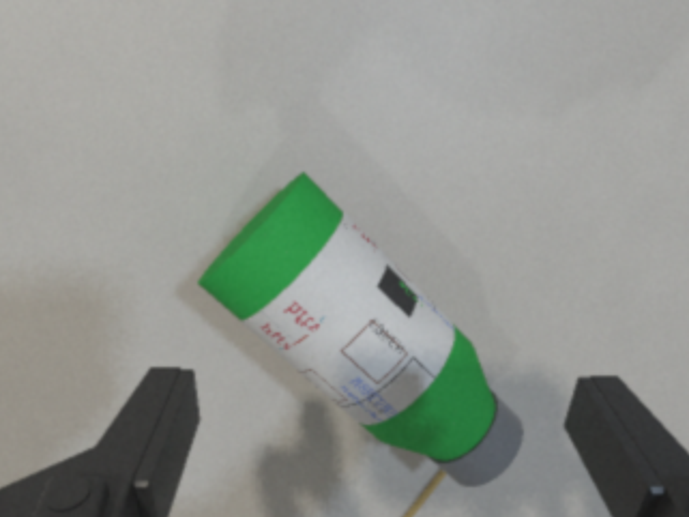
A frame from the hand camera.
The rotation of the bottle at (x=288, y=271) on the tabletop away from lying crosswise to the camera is 45°.
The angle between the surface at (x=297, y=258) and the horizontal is 10°.
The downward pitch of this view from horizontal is 77°.
